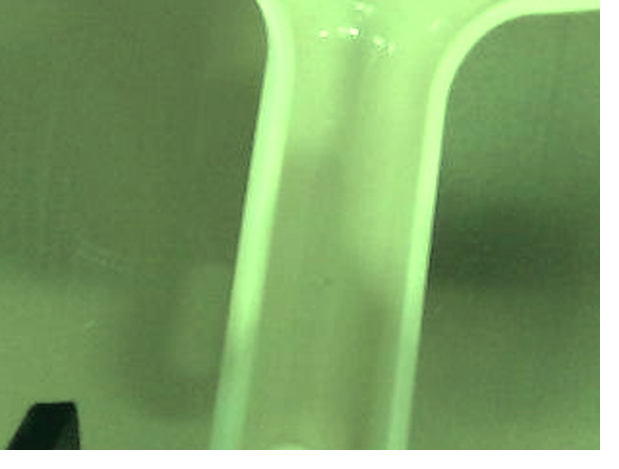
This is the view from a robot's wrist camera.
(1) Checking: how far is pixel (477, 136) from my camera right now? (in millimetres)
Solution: 221 mm
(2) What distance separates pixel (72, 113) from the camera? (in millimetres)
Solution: 210 mm
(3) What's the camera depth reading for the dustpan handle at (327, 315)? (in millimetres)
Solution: 154 mm
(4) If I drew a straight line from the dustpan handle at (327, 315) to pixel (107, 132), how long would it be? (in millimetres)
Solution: 86 mm
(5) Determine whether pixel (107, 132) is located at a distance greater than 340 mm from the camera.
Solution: No
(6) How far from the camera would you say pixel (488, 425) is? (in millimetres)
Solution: 239 mm
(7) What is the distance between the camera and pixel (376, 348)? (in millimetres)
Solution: 156 mm
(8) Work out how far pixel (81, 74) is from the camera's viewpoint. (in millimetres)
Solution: 209 mm
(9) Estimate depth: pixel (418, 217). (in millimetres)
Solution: 153 mm
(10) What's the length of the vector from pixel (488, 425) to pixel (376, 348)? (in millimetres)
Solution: 96 mm
